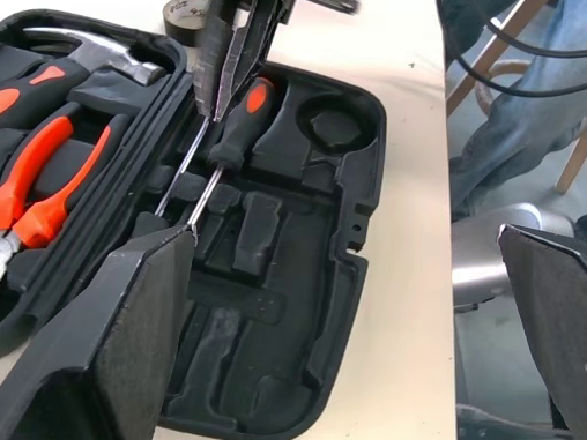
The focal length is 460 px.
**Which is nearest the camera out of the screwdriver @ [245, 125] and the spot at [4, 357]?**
spot at [4, 357]

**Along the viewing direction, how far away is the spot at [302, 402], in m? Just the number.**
0.206

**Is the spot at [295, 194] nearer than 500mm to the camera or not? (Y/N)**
Y

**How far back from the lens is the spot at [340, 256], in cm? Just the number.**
24.4

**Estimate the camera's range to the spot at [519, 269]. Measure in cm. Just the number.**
9.4

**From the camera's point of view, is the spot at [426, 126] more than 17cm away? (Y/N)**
Y

